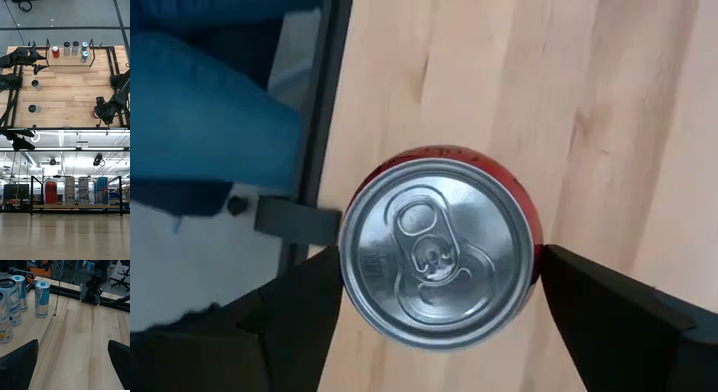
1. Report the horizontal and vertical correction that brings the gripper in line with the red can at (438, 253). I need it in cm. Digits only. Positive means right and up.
(-0.4, +0.8)
